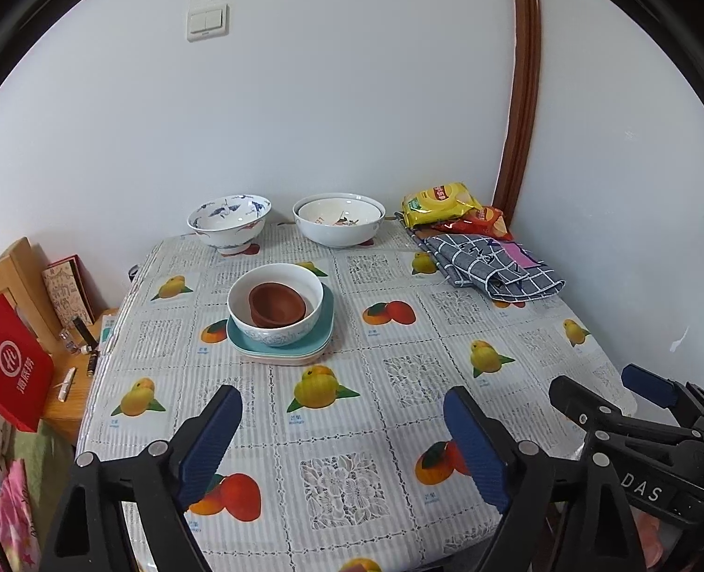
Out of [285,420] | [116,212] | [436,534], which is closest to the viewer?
[436,534]

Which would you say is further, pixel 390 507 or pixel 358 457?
pixel 358 457

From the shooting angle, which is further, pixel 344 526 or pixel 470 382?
pixel 470 382

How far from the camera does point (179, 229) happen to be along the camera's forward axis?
619 mm

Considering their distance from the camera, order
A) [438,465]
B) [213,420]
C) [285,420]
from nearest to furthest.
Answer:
[213,420] → [438,465] → [285,420]

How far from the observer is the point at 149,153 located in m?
0.491

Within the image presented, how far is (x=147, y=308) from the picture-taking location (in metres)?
0.411

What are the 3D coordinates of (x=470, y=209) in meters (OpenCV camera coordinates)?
(0.273, -0.180, 0.606)

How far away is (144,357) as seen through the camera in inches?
13.05

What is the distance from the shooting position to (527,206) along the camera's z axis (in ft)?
2.339

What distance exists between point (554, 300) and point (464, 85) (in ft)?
1.888

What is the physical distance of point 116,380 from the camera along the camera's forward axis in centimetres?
29.0

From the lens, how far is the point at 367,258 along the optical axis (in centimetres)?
54.8

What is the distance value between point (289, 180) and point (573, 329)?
0.698 m

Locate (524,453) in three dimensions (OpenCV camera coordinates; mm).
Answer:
(55, 50, 66)

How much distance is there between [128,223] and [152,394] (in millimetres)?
514

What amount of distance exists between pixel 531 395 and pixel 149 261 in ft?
2.498

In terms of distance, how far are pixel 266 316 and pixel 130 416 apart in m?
0.231

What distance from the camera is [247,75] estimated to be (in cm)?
46.5

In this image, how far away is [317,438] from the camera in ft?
0.900

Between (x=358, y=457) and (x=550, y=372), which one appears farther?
(x=550, y=372)

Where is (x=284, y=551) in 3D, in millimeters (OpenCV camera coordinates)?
(-60, 240, 172)

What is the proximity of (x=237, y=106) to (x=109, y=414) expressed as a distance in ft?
2.032
